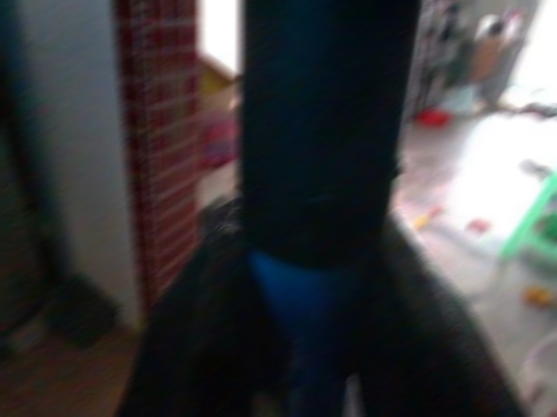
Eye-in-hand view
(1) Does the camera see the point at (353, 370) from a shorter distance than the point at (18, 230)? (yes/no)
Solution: Yes.
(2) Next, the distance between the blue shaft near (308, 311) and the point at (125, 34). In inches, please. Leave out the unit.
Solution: 29.4
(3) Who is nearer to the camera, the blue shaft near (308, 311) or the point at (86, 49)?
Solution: blue shaft near (308, 311)
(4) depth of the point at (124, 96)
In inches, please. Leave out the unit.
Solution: 29.7
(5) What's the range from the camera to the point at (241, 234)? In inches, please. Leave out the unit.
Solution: 2.6
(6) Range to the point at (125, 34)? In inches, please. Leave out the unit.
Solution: 27.1
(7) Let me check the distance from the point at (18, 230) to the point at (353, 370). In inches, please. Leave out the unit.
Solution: 41.1
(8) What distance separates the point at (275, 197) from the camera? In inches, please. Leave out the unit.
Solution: 2.4
